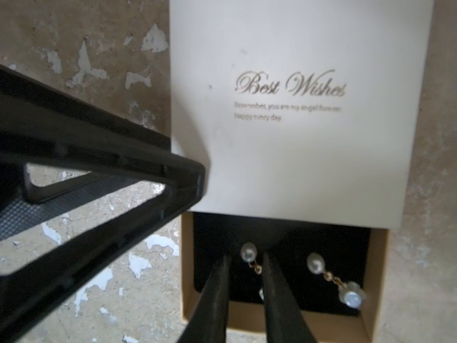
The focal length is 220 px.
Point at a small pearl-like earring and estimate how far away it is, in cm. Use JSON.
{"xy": [352, 295], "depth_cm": 10.0}
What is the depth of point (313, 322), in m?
0.104
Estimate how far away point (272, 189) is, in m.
0.088
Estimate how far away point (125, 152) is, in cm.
6.4
